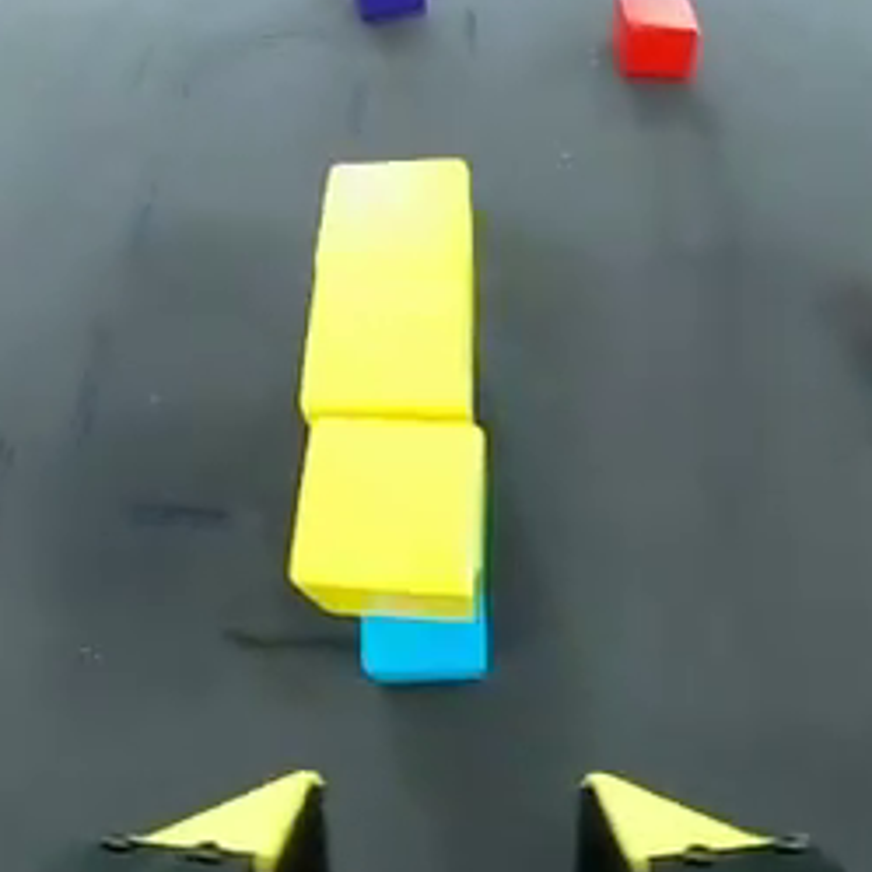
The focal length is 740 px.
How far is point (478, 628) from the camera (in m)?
0.177
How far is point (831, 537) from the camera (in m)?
0.209
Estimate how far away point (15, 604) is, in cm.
21.7
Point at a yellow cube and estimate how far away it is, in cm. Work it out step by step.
Pixel: (390, 527)
Endpoints: (298, 514), (480, 522)
Span in the image = √((480 - 298)² + (522 - 514)²) = 182 px
Physical span ≈ 3.1 cm
Depth = focal length · physical span / span in the image = 740 · 3.1 / 182 = 12.6 cm
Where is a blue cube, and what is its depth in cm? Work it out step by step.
Pixel: (404, 649)
Endpoints: (361, 656), (489, 640)
Span in the image = √((489 - 361)² + (656 - 640)²) = 129 px
Physical span ≈ 3.2 cm
Depth = focal length · physical span / span in the image = 740 · 3.2 / 129 = 18.4 cm
